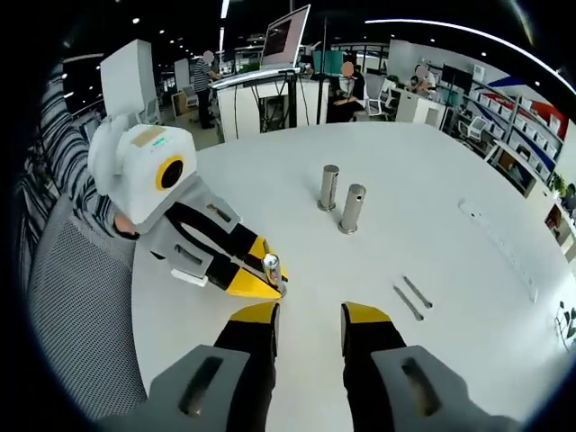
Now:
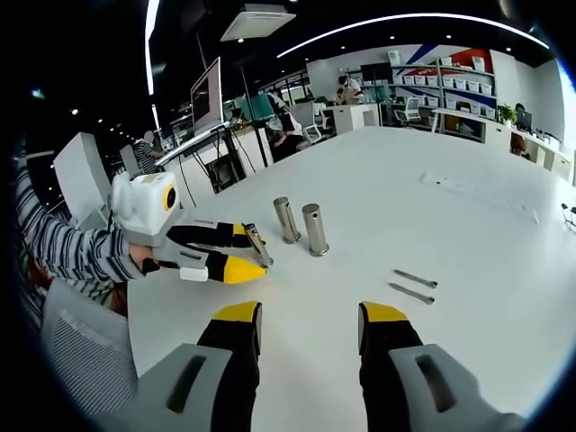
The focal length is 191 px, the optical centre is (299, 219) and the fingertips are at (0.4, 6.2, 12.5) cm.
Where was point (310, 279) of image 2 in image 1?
[331, 252]
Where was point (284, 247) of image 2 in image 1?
[316, 212]
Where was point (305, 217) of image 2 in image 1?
[349, 195]
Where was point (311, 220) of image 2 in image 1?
[354, 200]
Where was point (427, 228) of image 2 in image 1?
[445, 251]
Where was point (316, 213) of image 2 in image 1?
[360, 196]
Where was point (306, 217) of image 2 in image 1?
[350, 195]
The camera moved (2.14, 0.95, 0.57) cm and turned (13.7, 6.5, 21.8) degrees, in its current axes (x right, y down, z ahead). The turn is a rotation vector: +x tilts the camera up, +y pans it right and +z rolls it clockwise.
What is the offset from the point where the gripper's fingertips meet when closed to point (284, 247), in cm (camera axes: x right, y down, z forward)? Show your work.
In image 1: (316, 212)
Lens distortion: small
Without the rotation = (316, 212) rotated by (-13.7, -6.5, -21.8) degrees = (300, 255)
Shift in x = 300 − 284 = 16 px
Pixels from centre = 300 − 299 = 1 px
Depth = (focal length × move right − pixels from centre × move ahead) / shift = (191 × 2.14 − 1 × 0.57) / 16 = (408.74 − 0.57) / 16 = 408.17 / 16 = 25.5 cm
Right of the camera = (x − centre x) × depth / focal length = (284 − 299) × 25.5 / 191 = -2.0 cm
Down from the camera = (y − centre y) × depth / focal length = (247 − 219) × 25.5 / 191 = 3.7 cm
From the fingertips = (right, down, depth) − fingertips = (-2.0, 3.7, 25.5) − (0.4, 6.2, 12.5) = (-2.4, -2.5, 13.0) cm
If I closed now, would that point be between the fingertips? no
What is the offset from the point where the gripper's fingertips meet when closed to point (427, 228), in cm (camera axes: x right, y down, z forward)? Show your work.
In image 1: (445, 251)
Lens distortion: too large to triangulate
Depth ≈ 22.5 cm
Right of the camera ≈ 18.0 cm
Down from the camera ≈ 1.2 cm
From the fingertips = (right, down, depth) − fingertips = (18.0, 1.2, 22.5) − (0.4, 6.2, 12.5) = (17.6, -5.0, 10.0) cm
If I closed now, would that point be between the fingertips? no
